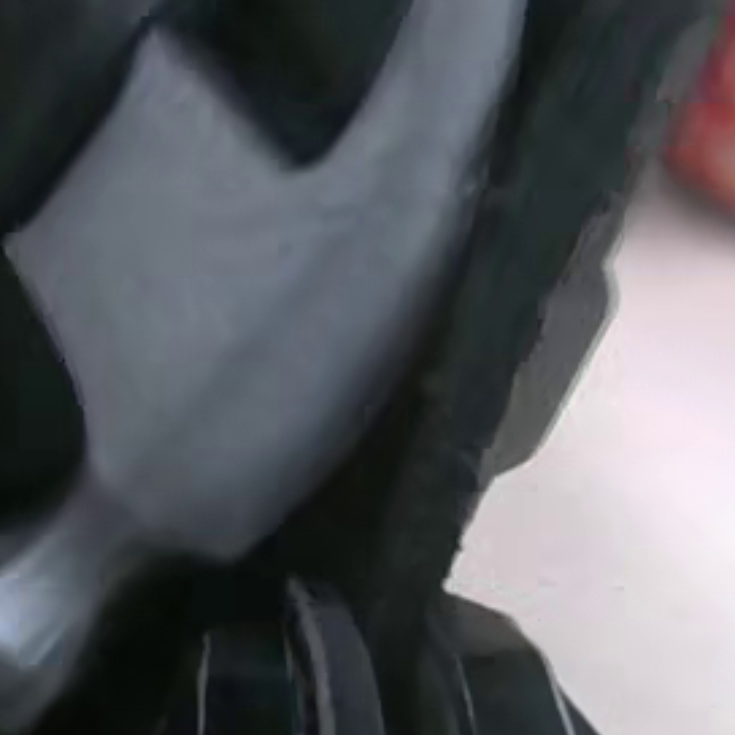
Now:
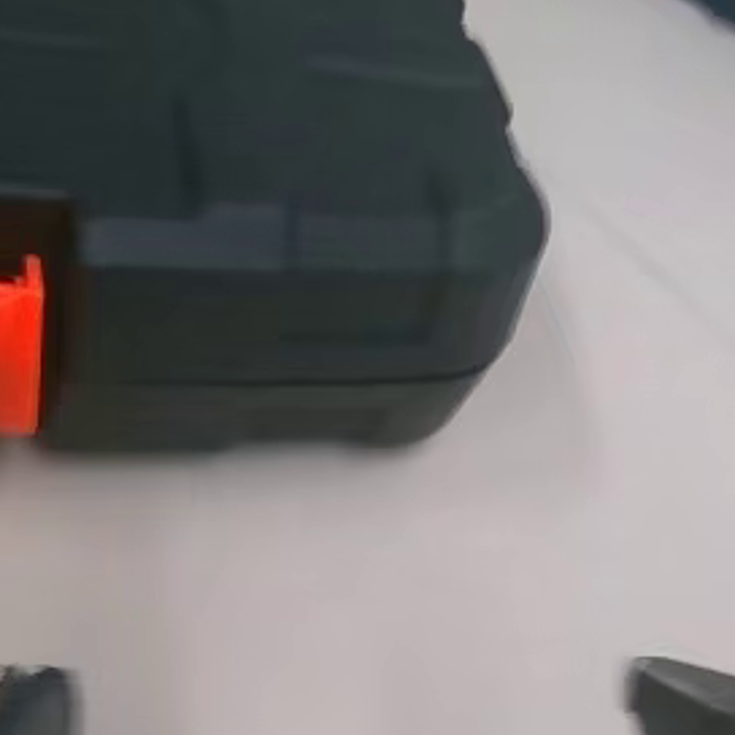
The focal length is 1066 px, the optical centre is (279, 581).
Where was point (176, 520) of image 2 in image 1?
out of view
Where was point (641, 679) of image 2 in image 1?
on the gripper
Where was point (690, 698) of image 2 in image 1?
on the gripper
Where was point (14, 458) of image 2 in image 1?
out of view
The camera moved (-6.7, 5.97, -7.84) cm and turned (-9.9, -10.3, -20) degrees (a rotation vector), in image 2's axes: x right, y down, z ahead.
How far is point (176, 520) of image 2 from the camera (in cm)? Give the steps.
Match in image 1: out of view, so can't triangulate
Depth ≈ 22.6 cm
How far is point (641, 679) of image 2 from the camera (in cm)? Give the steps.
Match in image 1: it moves with the camera, so can't triangulate
Depth ≈ 9.8 cm
